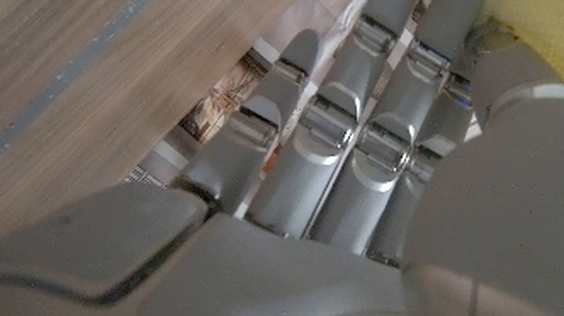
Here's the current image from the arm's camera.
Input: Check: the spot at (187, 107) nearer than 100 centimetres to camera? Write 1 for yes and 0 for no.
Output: 1
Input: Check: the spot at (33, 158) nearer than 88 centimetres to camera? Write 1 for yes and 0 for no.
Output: 1
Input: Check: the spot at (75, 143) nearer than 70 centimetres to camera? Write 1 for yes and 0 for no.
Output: 1
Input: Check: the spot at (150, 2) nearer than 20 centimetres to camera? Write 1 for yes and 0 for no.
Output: 0
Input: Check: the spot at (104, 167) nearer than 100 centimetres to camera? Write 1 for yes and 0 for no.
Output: 1
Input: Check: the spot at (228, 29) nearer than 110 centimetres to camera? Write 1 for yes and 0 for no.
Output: 1
